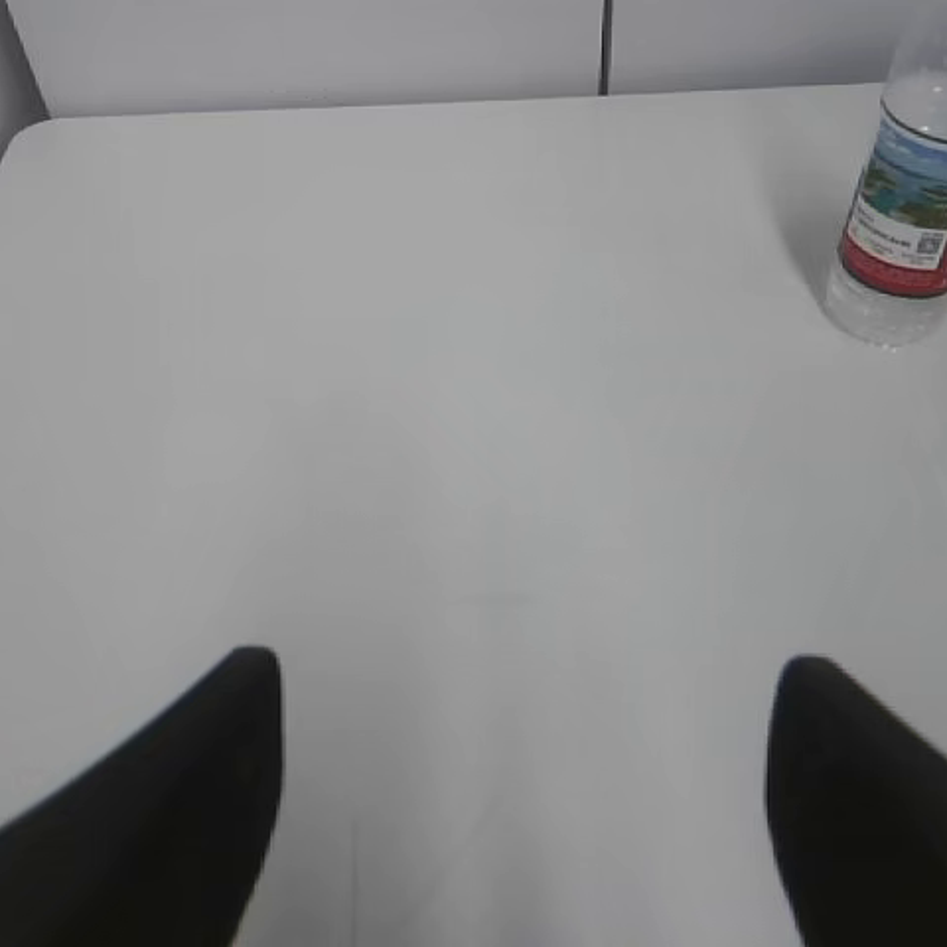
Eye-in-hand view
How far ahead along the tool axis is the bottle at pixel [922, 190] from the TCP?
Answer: Approx. 34.6 centimeters.
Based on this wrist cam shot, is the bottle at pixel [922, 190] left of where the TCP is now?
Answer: no
